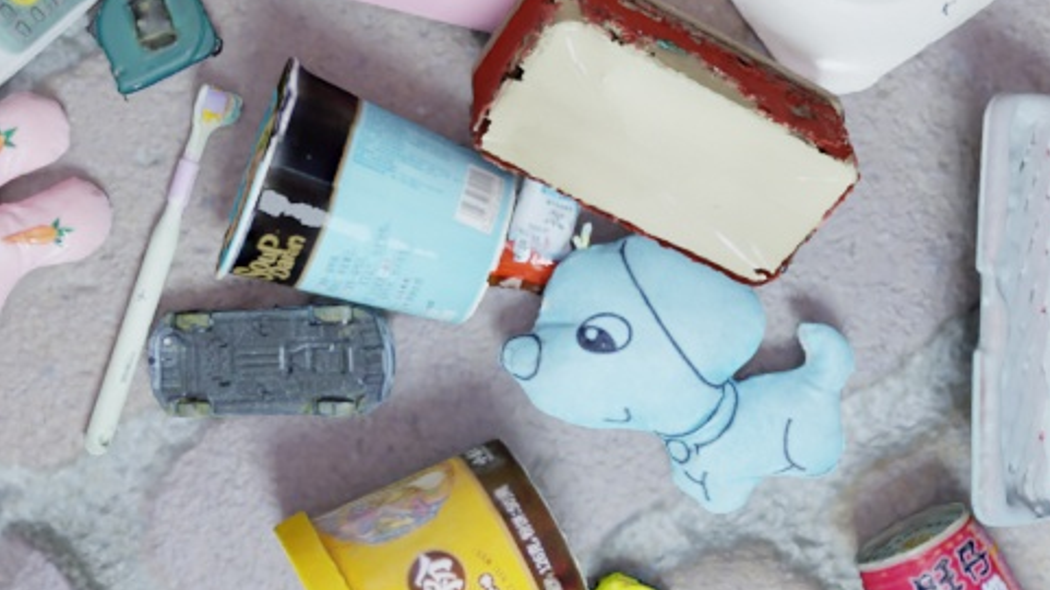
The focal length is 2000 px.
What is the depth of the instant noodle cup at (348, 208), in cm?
94.1
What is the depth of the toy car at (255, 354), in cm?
97.0
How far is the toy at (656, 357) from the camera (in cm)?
95.7
